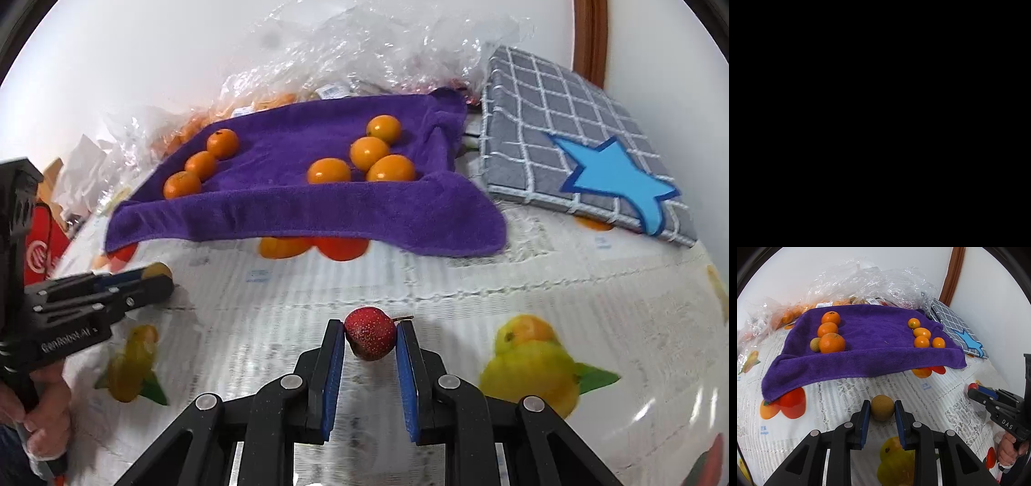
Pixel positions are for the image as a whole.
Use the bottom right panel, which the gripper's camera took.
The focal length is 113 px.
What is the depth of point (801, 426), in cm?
9.2
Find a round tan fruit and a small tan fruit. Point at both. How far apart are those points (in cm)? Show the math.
Round tan fruit: pixel (882, 410), depth ~ 10.8 cm
Small tan fruit: pixel (816, 344), depth ~ 15.2 cm
Gap in the image plane ~ 13.3 cm
Depth gap = 15.2 - 10.8 = 4.4 cm
Total distance = sqrt(gap in the image plane**2 + depth gap**2) = sqrt(13.3**2 + 4.4**2) = 14.0 cm
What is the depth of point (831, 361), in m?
0.125
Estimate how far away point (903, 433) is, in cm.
7.2
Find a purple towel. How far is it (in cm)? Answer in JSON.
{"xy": [865, 361], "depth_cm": 13.8}
